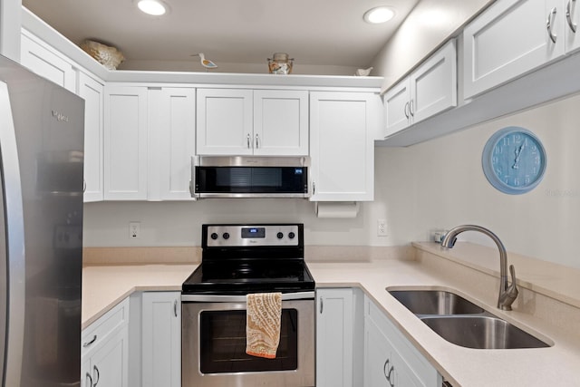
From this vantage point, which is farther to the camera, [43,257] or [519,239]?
[519,239]

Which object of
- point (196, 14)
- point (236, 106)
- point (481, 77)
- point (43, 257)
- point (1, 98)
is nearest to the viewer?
point (1, 98)

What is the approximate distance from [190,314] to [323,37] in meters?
1.86

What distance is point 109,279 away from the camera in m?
2.05

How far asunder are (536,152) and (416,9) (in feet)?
4.06

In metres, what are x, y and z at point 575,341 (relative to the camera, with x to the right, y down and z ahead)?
(0.99, 0.52, 1.20)

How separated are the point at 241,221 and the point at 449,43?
5.68 ft

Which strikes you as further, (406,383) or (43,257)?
(406,383)

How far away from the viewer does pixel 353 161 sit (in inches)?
91.5

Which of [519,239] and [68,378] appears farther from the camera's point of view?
[519,239]

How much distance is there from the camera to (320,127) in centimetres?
231

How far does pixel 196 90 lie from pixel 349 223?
4.73ft

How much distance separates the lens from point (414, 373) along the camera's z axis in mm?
1253

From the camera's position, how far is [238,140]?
2254 millimetres

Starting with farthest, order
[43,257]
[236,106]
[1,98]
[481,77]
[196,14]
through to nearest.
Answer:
[236,106] > [196,14] > [481,77] > [43,257] > [1,98]

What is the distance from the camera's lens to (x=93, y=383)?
1531 mm

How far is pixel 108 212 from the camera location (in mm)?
2502

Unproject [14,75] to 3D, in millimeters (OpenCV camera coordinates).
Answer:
(-553, -237, 691)

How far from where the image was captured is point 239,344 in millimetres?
1967

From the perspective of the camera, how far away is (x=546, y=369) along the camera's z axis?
1.01m

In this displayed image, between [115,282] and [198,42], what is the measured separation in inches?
62.4

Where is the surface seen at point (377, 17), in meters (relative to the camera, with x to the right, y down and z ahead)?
(0.49, -0.99, 1.94)

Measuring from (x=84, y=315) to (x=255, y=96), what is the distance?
1.55 metres
